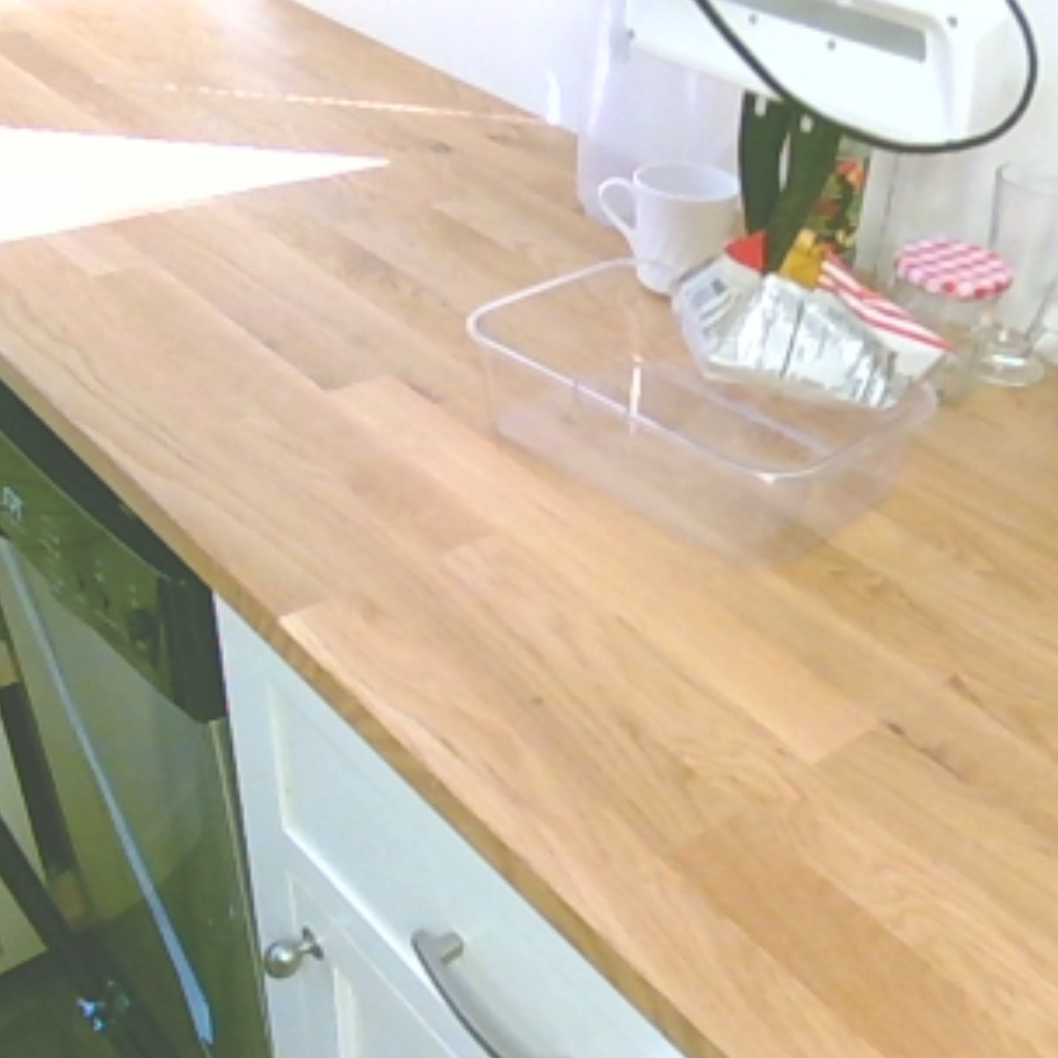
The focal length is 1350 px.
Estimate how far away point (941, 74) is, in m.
0.62
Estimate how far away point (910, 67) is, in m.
0.63
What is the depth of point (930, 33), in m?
0.61
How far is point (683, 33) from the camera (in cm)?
68.8
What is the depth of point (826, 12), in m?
0.64
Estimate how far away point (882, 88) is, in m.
0.64
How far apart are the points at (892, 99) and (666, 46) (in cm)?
13.1
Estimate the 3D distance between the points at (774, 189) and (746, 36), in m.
0.08
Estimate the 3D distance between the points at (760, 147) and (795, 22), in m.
0.07
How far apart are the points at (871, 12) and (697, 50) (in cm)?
10.0
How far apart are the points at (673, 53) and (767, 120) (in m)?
0.06
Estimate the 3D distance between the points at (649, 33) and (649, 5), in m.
0.01
